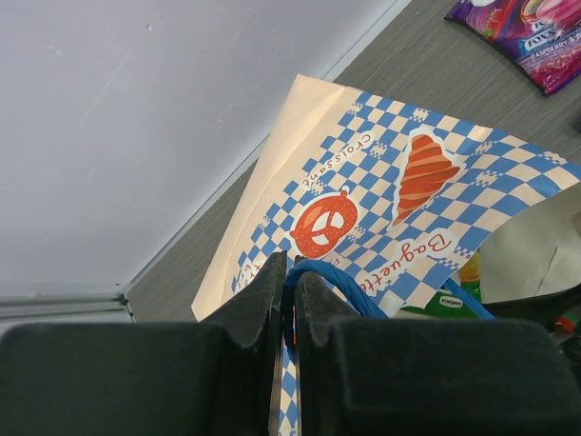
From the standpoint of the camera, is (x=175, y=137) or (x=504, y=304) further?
(x=175, y=137)

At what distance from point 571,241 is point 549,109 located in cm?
13.7

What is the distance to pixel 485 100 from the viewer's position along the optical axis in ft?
1.364

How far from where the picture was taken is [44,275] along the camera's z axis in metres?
0.579

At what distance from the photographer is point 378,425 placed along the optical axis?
3.0 cm

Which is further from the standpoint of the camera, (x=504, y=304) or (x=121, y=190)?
(x=121, y=190)

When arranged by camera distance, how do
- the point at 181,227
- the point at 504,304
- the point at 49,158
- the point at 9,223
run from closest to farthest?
the point at 504,304, the point at 49,158, the point at 9,223, the point at 181,227

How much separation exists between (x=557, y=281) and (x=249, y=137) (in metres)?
0.427

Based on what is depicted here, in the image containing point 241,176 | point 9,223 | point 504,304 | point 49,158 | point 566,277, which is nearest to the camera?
point 504,304

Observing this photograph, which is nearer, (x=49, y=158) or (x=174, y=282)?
(x=49, y=158)

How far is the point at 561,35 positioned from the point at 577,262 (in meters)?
0.223

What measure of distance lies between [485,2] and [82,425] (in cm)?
50.7

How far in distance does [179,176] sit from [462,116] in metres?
0.392

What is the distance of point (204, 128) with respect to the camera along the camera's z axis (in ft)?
1.676

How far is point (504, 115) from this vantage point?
40.3 cm

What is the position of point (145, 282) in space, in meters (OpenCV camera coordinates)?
(-0.263, 0.117, 0.680)

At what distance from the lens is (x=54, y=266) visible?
0.574 metres

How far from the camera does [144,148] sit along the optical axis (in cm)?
48.7

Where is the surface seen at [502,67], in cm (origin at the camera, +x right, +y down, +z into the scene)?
(23.7, -16.8, 41.0)

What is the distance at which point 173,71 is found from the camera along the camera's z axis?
0.422 meters

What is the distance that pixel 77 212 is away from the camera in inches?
20.23

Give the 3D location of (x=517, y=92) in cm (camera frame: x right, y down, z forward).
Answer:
(24.6, -13.6, 39.9)

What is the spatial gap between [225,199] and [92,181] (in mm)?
193
